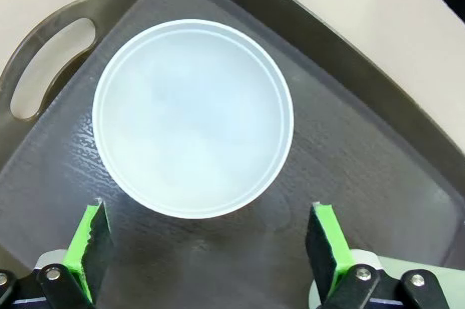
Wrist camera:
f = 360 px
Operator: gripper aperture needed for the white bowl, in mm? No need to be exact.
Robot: Roughly 114 millimetres
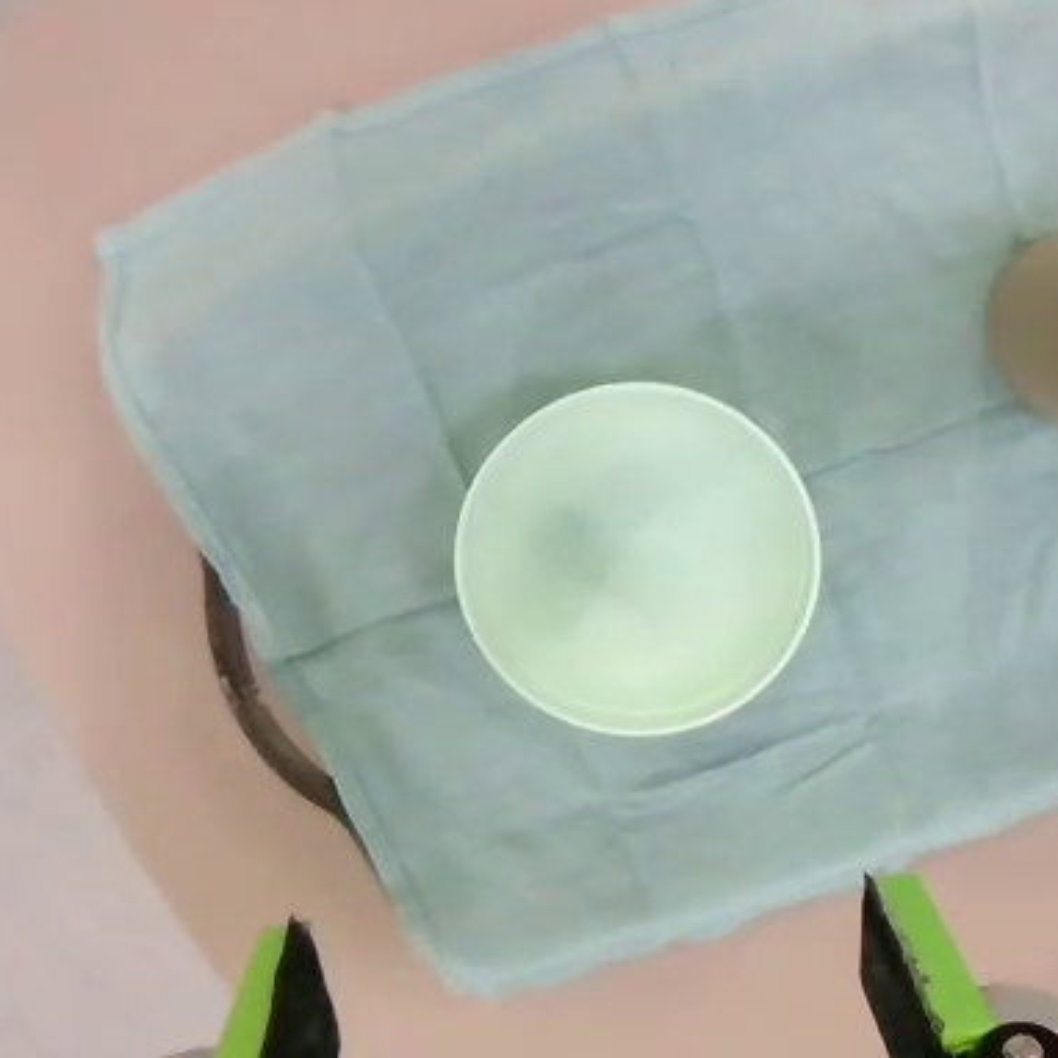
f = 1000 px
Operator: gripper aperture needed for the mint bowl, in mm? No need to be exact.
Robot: Roughly 117 millimetres
